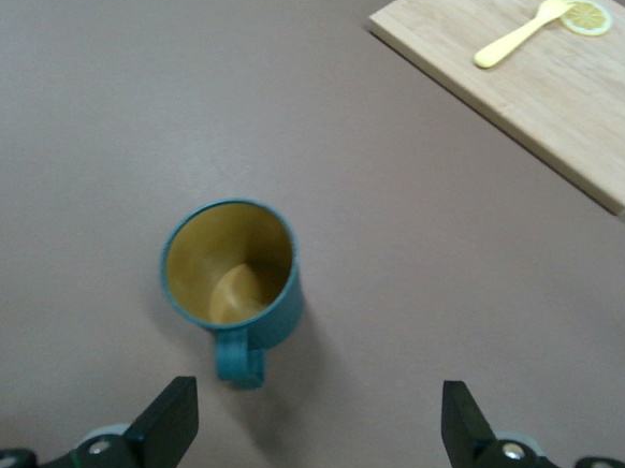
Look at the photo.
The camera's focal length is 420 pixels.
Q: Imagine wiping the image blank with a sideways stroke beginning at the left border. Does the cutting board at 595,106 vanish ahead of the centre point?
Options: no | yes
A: no
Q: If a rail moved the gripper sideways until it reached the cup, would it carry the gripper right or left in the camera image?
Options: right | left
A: left
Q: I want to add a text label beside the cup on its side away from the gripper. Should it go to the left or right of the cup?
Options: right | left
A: left
